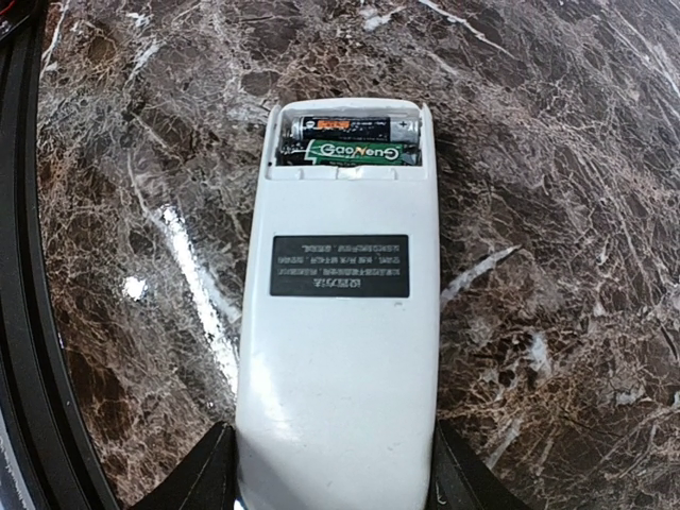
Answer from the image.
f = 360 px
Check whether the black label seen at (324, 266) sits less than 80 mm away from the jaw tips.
Yes
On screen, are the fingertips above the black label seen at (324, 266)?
No.
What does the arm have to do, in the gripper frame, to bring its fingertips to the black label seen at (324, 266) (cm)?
You'd move 0.2 cm left, 4.4 cm up and 2.3 cm forward.
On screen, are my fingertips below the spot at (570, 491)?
No.
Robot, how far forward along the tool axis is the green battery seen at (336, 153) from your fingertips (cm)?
Roughly 4.8 cm ahead of the tips.
